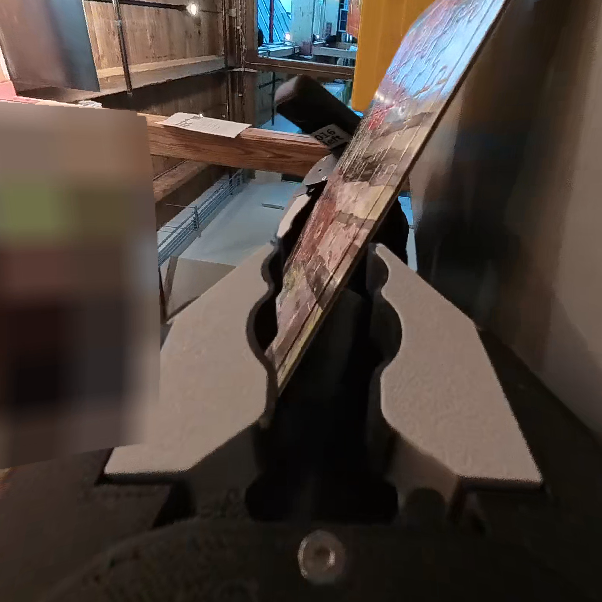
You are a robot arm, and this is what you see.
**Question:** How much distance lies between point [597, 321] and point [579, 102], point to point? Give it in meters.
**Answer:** about 0.066 m

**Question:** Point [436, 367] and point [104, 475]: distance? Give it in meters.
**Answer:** about 0.062 m

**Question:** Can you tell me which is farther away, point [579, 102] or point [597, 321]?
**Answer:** point [579, 102]

